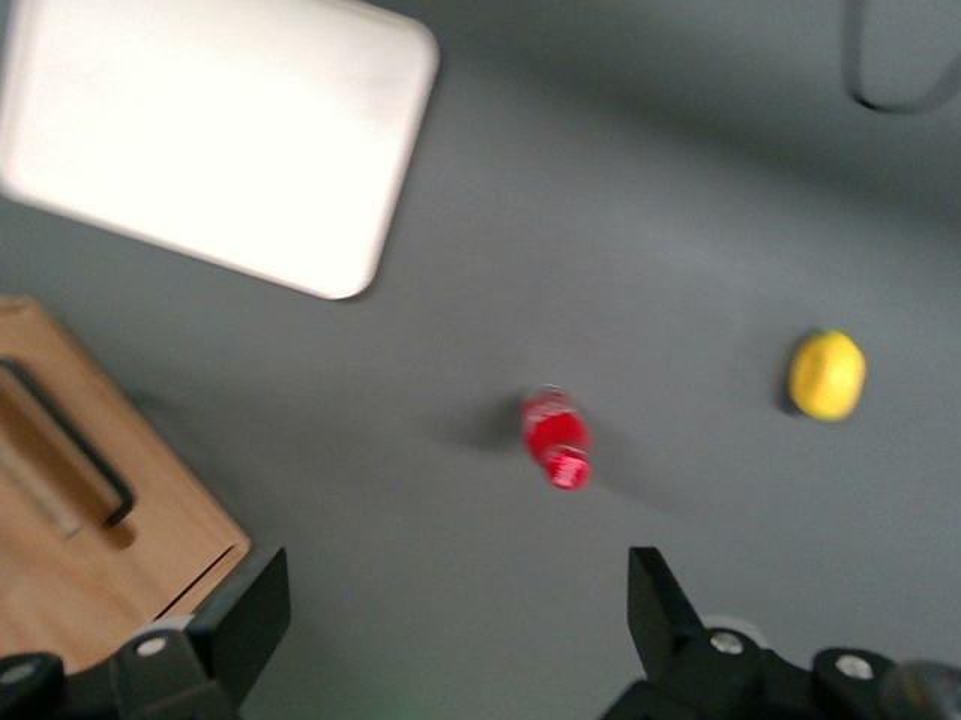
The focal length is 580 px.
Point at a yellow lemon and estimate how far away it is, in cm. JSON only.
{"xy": [826, 378], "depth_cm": 53.6}
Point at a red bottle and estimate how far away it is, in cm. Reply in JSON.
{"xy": [551, 426], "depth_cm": 46.3}
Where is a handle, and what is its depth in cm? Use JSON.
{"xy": [11, 371], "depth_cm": 46.2}
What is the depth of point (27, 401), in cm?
48.7
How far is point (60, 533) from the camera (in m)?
0.439
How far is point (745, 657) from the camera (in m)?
0.092
